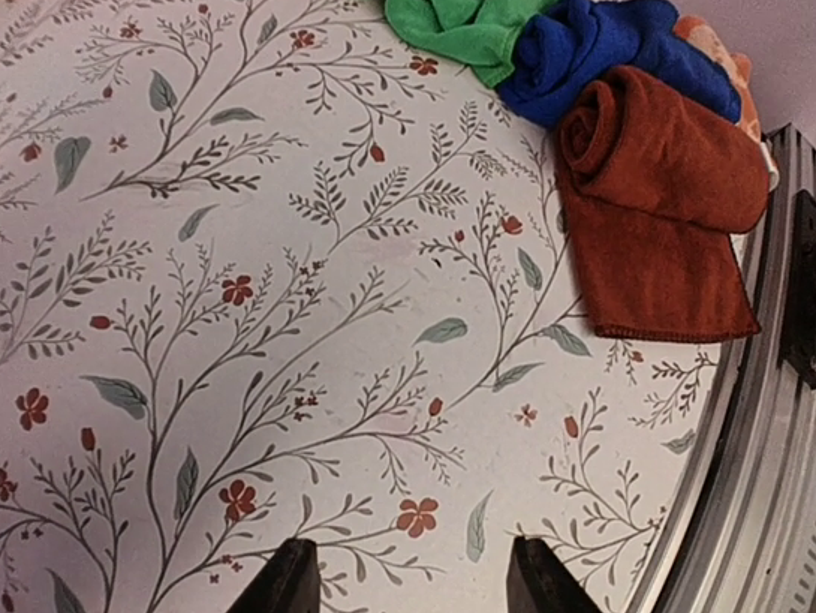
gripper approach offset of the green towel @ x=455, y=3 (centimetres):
27
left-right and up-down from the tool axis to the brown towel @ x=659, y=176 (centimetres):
14 to the right, 4 up
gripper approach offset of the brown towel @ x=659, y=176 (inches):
8
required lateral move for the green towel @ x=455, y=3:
right
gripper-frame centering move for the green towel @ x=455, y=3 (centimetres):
2 to the right, 13 up
